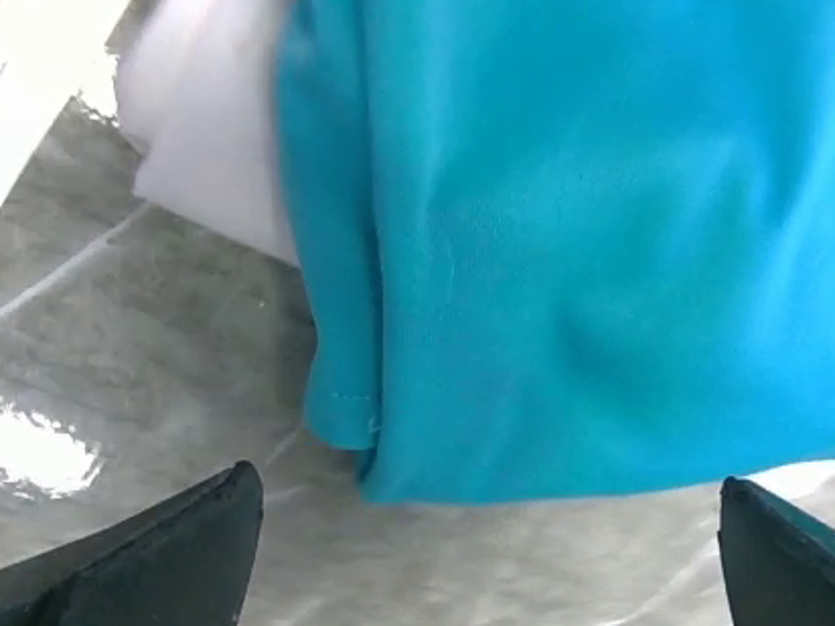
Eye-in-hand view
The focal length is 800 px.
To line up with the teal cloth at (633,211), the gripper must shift right.
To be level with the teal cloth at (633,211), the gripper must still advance 3 in.
